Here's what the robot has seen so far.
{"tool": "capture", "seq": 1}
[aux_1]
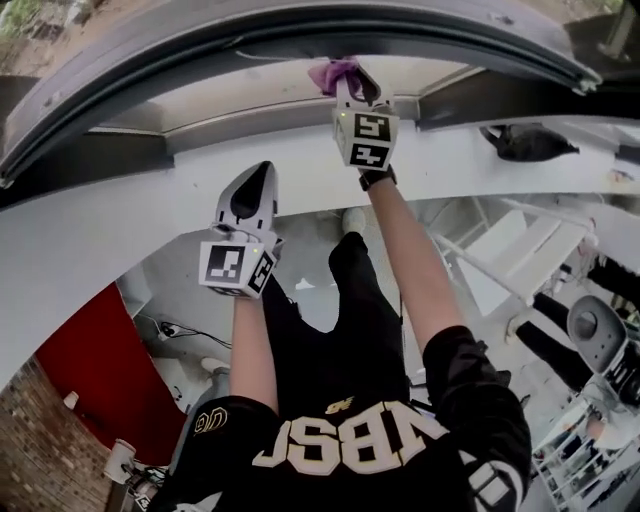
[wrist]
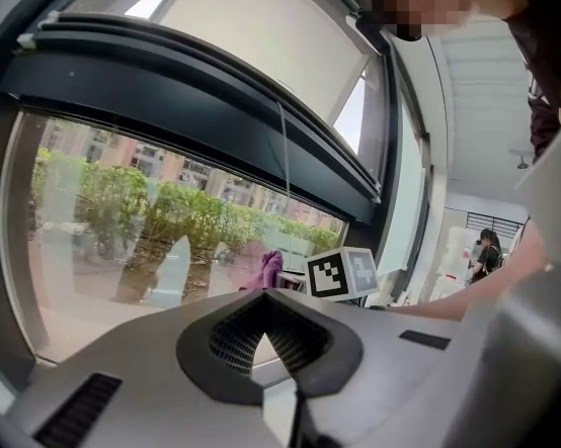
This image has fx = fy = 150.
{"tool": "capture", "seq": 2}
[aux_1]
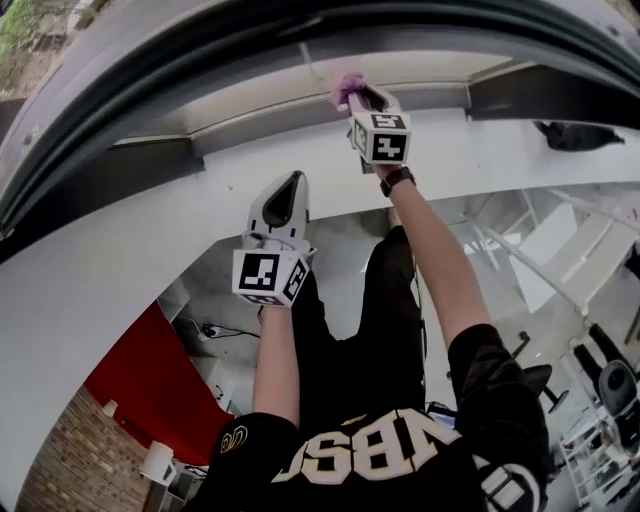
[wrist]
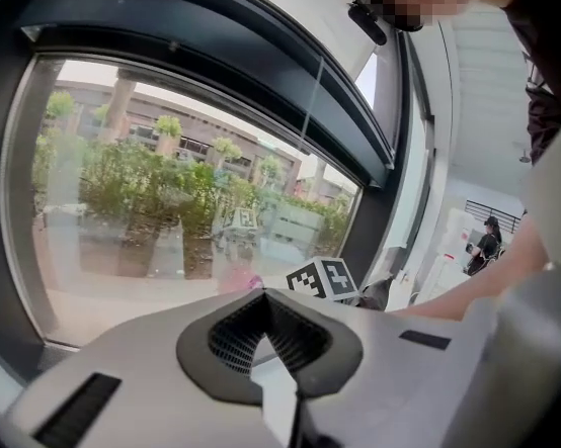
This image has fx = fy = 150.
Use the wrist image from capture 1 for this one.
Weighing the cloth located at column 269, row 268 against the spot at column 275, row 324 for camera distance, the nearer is the spot at column 275, row 324.
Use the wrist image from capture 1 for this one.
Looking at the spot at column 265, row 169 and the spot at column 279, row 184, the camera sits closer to the spot at column 265, row 169.
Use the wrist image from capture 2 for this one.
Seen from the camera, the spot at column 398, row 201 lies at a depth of 44.4 centimetres.
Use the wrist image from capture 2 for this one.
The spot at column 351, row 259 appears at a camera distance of 52.7 centimetres.
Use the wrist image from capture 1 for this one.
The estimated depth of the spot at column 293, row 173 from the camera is 22.9 centimetres.
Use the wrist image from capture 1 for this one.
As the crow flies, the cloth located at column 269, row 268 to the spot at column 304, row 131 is 25.1 centimetres.
